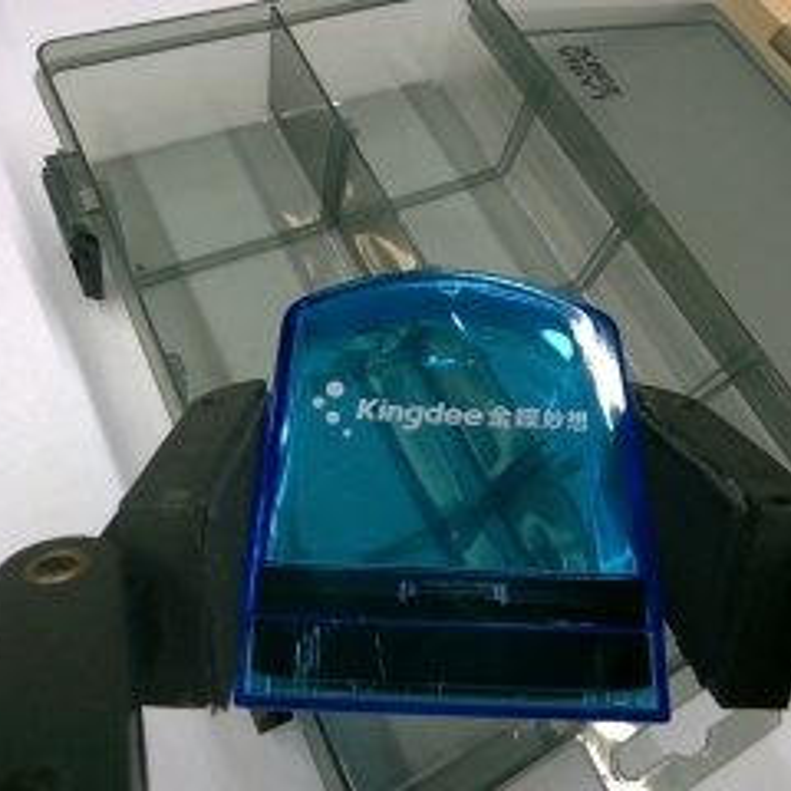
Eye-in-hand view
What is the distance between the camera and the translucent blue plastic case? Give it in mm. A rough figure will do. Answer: roughly 74 mm
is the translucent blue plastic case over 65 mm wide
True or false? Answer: false
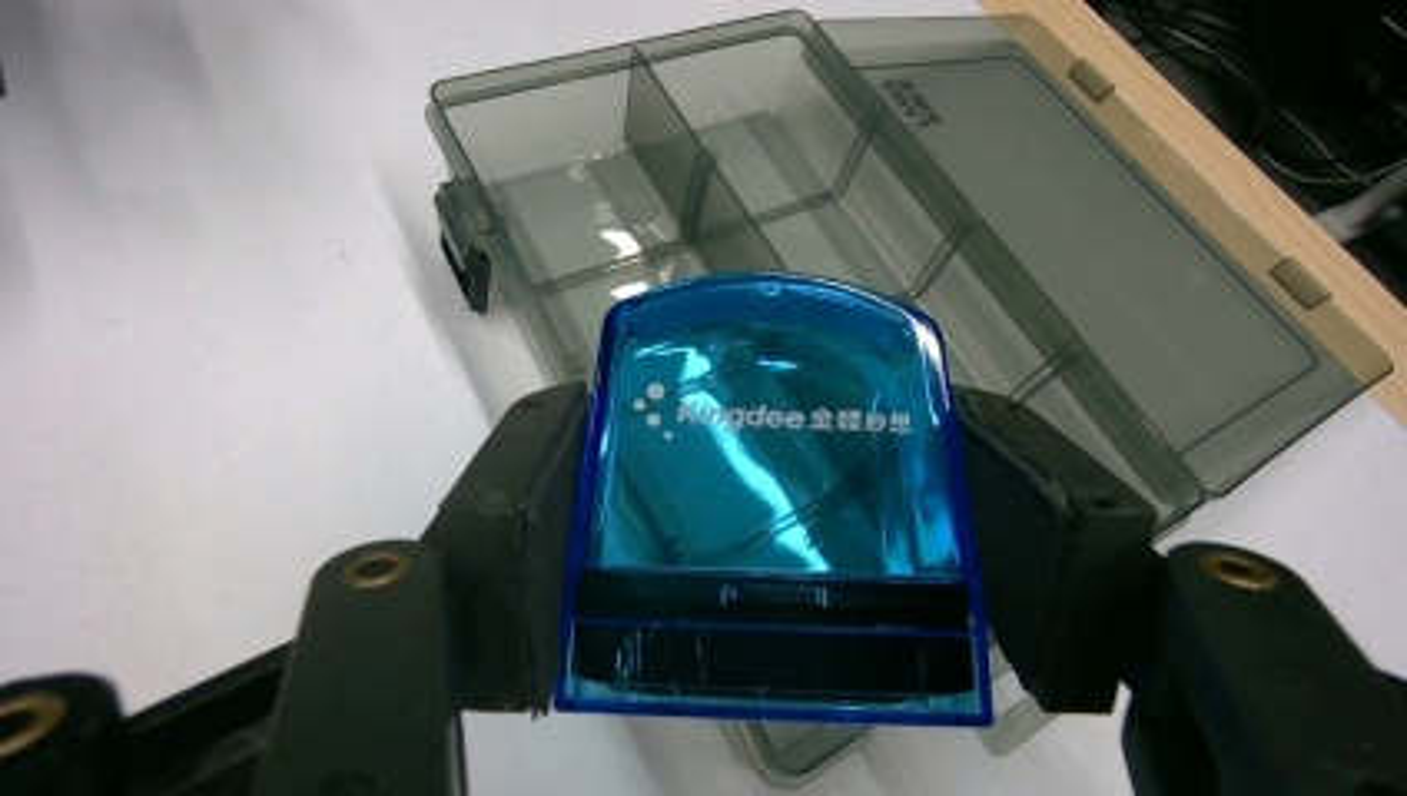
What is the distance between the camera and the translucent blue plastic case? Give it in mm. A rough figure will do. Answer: roughly 73 mm
